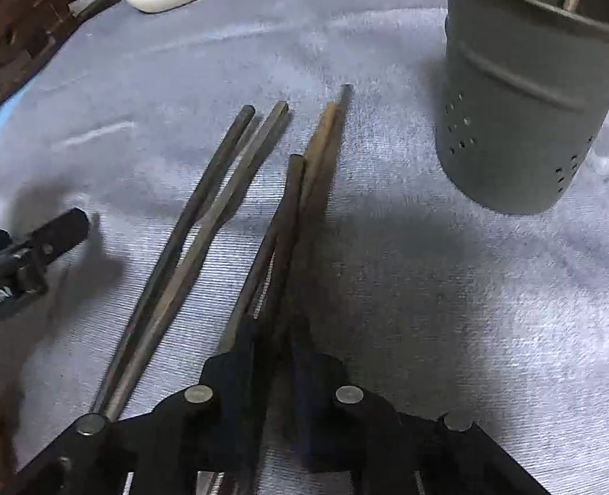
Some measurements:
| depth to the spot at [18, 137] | 268 mm. |
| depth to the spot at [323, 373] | 90 mm. |
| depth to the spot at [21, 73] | 343 mm. |
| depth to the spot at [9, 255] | 107 mm. |
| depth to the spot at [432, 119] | 176 mm. |
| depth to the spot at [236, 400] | 81 mm. |
